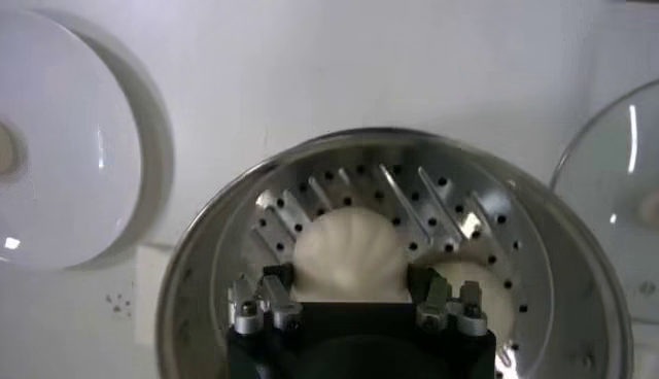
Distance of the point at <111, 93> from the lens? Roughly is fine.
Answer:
Depth: 40 cm.
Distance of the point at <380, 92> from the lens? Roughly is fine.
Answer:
Depth: 39 cm.
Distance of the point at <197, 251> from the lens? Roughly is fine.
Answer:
Depth: 23 cm.
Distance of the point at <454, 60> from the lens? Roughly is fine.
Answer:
Depth: 37 cm.
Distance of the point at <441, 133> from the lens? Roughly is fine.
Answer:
Depth: 39 cm.
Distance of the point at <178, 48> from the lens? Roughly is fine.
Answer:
Depth: 39 cm.
